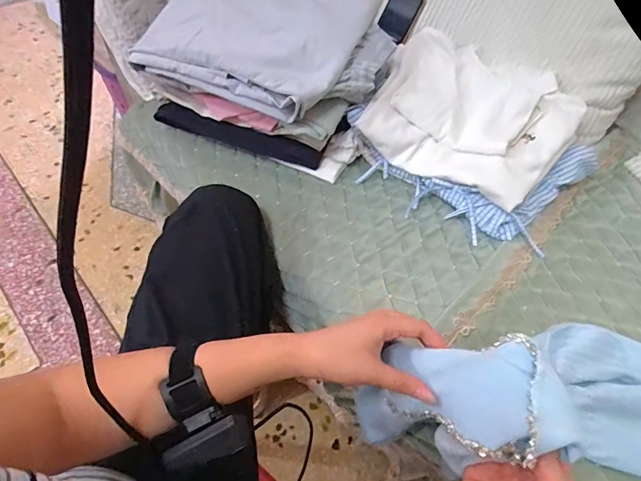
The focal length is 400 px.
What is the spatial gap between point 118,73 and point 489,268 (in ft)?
3.890

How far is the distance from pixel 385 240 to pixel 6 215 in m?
1.281

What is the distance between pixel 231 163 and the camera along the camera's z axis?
2.374 feet

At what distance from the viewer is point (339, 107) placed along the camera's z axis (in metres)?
0.662

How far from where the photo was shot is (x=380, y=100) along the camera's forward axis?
26.47 inches

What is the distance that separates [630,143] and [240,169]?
29.63 inches

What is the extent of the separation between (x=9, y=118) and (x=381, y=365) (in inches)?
79.79

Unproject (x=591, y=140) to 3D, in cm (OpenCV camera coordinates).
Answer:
(50.5, -18.6, 74.0)

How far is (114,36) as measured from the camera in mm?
885

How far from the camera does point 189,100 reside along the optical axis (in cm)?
70.8

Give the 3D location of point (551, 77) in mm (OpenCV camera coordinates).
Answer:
(417, -294, 716)

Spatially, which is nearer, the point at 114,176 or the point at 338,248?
the point at 338,248

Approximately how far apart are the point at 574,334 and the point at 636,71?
0.498 m

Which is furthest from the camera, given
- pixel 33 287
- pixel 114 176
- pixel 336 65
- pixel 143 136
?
pixel 114 176

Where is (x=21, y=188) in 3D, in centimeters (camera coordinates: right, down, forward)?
(-103.2, -18.0, 137.1)

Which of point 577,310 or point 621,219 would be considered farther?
point 621,219

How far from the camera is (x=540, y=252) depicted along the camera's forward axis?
24.03 inches

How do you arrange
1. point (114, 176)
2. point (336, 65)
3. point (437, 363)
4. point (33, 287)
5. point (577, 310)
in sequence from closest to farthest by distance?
point (437, 363)
point (577, 310)
point (336, 65)
point (33, 287)
point (114, 176)

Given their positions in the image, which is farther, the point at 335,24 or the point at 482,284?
the point at 335,24

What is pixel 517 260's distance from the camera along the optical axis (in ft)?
1.970

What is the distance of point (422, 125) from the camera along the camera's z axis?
670 mm

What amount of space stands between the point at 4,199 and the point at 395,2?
4.458 feet

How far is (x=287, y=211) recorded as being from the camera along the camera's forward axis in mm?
629
